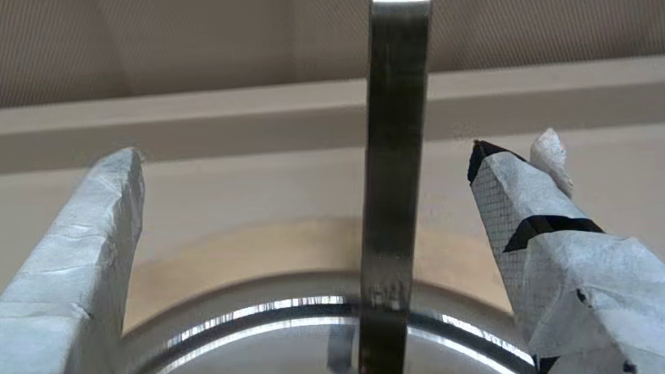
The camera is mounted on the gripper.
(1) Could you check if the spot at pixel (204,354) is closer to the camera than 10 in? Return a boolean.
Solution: true
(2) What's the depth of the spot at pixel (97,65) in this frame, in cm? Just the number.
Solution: 24.4
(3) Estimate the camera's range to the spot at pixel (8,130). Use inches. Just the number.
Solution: 8.5
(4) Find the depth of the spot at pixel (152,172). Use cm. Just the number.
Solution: 24.3
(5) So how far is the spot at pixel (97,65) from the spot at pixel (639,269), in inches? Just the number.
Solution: 9.1
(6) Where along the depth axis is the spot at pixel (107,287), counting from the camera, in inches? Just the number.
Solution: 3.3
